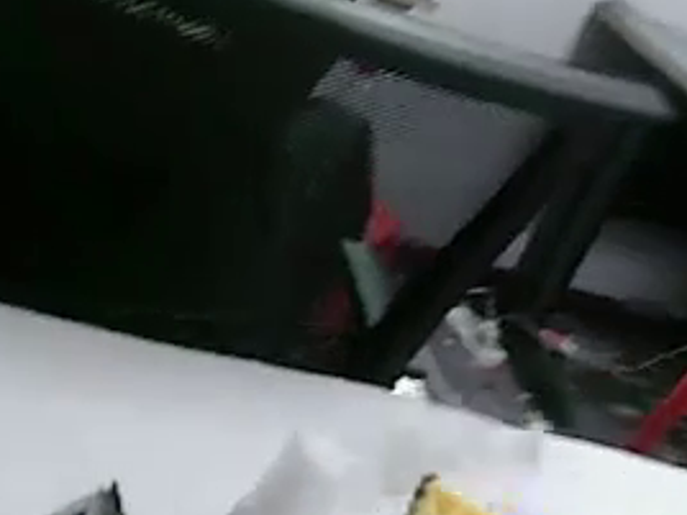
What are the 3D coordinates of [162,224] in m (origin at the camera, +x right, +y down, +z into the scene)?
(-0.104, -0.019, 0.659)

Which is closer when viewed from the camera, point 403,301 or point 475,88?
point 475,88

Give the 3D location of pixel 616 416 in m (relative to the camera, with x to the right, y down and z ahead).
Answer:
(0.471, 0.277, 2.079)

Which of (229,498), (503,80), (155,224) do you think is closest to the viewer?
(229,498)

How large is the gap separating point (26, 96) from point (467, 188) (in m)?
0.254

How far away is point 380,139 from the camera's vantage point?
2.045 feet

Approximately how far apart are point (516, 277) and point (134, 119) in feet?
5.477

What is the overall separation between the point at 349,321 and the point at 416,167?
0.157 m

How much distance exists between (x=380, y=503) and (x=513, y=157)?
0.224 meters

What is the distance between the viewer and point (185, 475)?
1.585ft

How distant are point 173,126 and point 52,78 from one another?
0.066 meters

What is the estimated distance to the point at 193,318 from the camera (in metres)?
0.720

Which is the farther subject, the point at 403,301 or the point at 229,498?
the point at 403,301

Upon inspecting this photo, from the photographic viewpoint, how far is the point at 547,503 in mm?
573

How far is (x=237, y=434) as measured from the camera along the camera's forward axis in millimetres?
519

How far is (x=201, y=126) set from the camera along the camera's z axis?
0.596 metres

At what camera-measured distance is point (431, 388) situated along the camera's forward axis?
191.0 centimetres

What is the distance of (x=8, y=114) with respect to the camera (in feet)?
1.958

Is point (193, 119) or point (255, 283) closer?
point (193, 119)

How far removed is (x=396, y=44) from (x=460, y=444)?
0.199 meters

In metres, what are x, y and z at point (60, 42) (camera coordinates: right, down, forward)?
(-0.138, -0.106, 0.557)

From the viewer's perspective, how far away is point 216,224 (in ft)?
2.178

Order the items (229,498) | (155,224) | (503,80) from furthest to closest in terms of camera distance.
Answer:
1. (155,224)
2. (503,80)
3. (229,498)
